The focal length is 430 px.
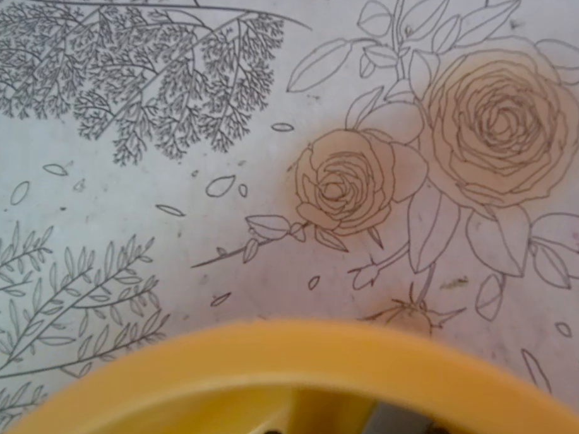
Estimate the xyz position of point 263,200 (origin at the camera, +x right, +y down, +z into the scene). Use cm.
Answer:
(-0.6, -0.4, 11.5)

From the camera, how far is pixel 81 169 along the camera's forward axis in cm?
13.1

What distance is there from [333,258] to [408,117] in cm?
3.9

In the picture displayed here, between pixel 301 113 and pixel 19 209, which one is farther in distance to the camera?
pixel 19 209

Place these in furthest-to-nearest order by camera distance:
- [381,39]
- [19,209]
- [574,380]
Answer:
[19,209] → [381,39] → [574,380]

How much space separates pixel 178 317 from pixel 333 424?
1.89 inches

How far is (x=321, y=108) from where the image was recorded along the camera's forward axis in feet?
0.372

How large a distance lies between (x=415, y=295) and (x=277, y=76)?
0.216ft

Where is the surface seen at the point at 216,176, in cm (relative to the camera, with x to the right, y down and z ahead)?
(-1.9, -1.0, 11.9)

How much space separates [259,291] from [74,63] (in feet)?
0.276

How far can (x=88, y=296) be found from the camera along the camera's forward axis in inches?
4.96

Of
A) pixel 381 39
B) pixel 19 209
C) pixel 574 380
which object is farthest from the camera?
pixel 19 209

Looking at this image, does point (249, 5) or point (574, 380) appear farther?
point (249, 5)

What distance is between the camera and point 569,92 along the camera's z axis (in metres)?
0.096

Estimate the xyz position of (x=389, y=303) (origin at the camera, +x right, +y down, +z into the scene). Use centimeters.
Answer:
(2.5, 2.0, 10.3)

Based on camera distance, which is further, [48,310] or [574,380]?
[48,310]

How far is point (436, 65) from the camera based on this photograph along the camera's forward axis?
106 mm

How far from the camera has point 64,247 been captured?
130 millimetres

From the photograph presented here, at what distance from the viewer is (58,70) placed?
0.136 m

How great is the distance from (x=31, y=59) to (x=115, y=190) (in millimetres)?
48

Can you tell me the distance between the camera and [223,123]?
0.120m

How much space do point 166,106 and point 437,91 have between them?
0.075 metres

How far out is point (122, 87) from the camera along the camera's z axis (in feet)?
0.426
